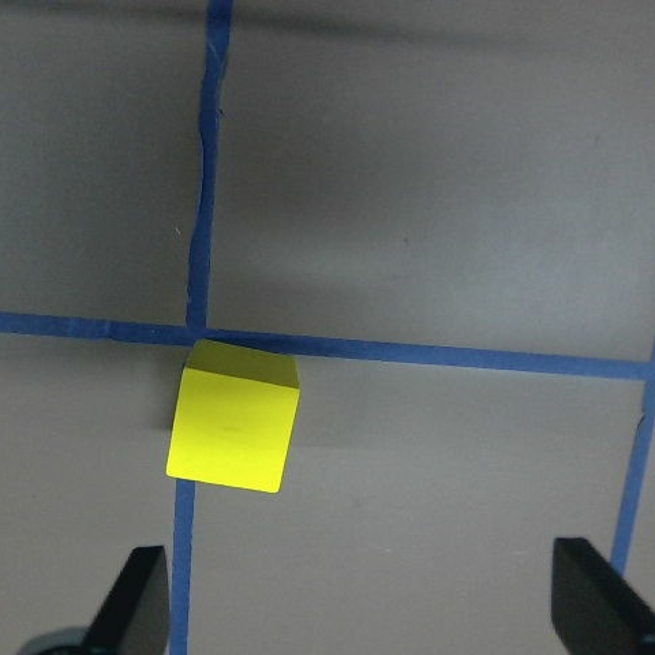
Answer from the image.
Question: How much should the hand move in the plane perpendicular to the gripper's axis to point right at the block seen at <231, 434>?
1) left by 4.4 cm, up by 0.3 cm
2) right by 4.4 cm, up by 0.3 cm
Answer: 1) left by 4.4 cm, up by 0.3 cm

Question: How far forward is the block seen at <231, 434>, measured from the fingertips along where the gripper points?
1) 47.0 cm
2) 101.0 cm
3) 21.9 cm
4) 10.2 cm
Answer: 4) 10.2 cm

